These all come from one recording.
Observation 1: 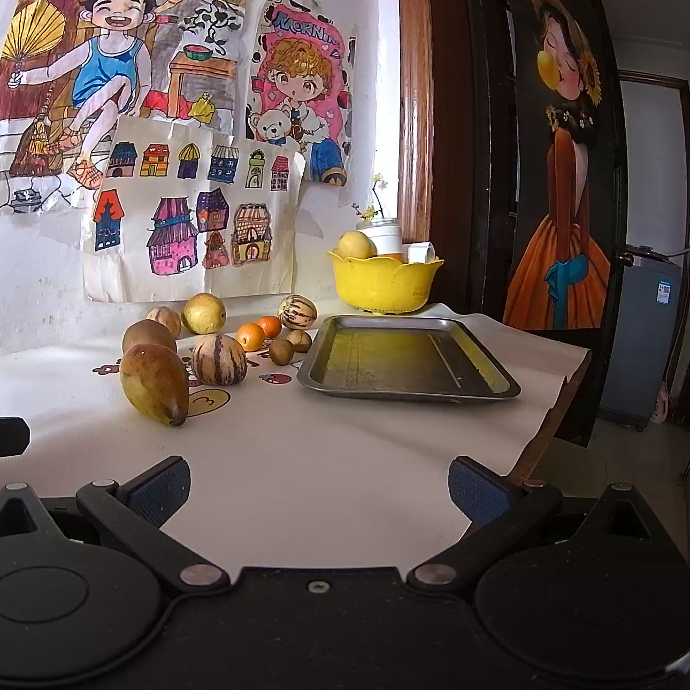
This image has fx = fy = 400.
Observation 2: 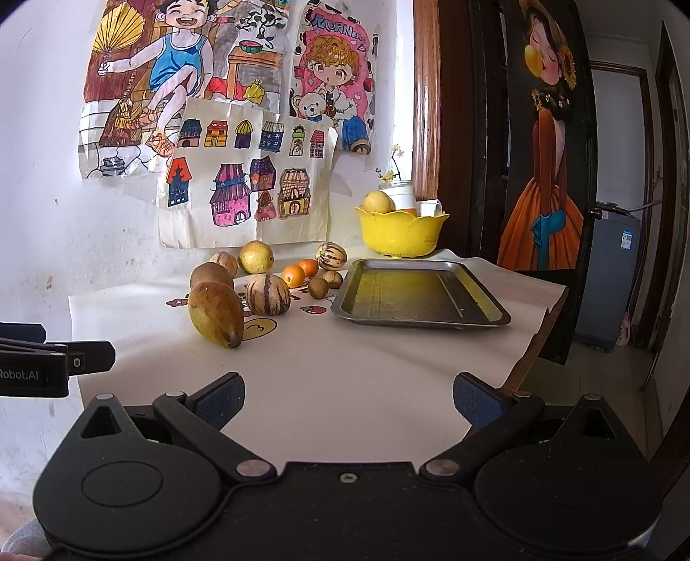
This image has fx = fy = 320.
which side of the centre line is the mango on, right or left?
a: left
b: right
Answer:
a
